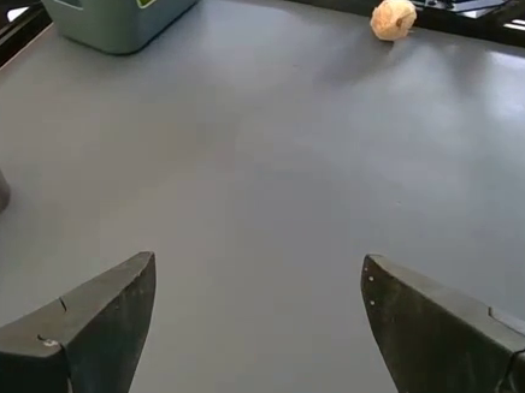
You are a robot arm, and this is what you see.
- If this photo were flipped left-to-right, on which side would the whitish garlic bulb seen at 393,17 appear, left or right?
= left
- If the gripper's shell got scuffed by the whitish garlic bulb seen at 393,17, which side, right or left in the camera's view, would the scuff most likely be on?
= right
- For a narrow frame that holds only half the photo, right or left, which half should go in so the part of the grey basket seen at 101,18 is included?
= left
